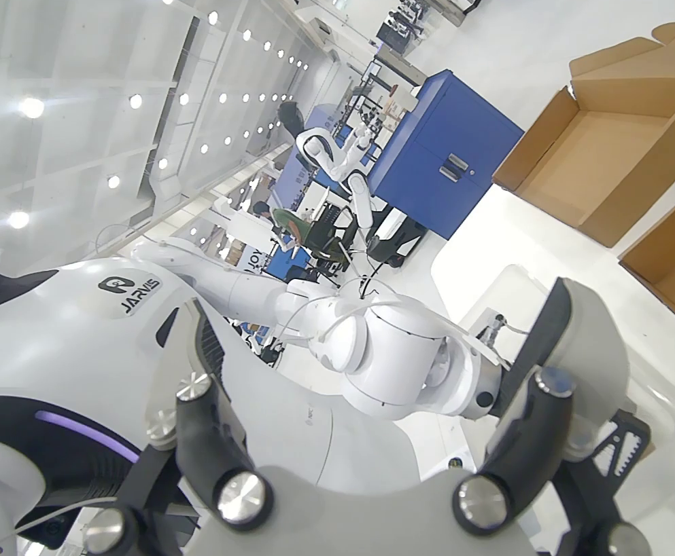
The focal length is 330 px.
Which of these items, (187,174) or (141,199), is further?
(187,174)

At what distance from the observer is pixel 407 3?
4.633 metres

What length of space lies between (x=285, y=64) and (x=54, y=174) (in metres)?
3.771

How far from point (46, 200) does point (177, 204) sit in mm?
1921

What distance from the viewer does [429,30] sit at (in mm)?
4806

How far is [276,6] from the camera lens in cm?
478.3

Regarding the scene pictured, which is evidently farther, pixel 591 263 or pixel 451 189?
pixel 451 189

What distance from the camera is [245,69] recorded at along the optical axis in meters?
4.979

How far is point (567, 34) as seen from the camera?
2.098 m

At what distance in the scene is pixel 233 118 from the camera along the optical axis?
5252 mm

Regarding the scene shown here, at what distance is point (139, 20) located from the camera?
10.434 ft

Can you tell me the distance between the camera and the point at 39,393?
0.938 feet

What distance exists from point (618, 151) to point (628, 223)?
16.3 cm

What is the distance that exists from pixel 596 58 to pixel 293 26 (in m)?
5.846

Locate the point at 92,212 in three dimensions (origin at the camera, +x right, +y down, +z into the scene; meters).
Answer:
(-2.942, -0.809, 3.973)

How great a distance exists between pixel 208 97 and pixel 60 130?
7.631ft

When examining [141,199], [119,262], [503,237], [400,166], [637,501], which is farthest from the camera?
[141,199]

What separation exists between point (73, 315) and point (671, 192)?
72.6 cm

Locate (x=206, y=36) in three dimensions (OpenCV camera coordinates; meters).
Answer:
(-1.661, -3.105, 4.096)

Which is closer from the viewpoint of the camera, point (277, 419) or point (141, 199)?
point (277, 419)

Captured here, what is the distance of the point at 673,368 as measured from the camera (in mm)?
301

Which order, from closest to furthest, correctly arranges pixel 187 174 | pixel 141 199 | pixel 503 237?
pixel 503 237 < pixel 141 199 < pixel 187 174

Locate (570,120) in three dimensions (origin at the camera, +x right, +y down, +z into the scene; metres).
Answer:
(0.481, -0.325, 0.621)
